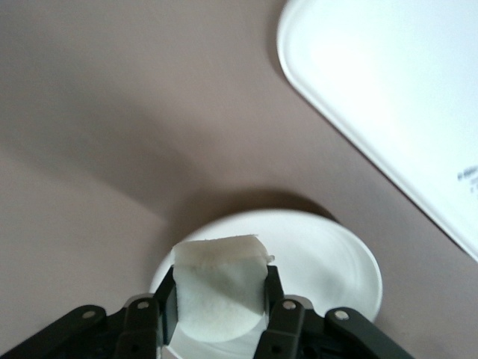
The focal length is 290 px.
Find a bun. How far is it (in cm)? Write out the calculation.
Position in the image: (221, 288)
Edges: (220, 239), (230, 339)
Size in pixels = √((230 − 220)² + (339 − 239)²) = 100 px
True size ≈ 4.9 cm
Depth = focal length × true size ÷ size in pixels = 290 × 4.9 ÷ 100 = 14.2 cm
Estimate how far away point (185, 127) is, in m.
0.204
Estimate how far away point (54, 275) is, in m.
0.250
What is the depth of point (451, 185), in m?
0.232
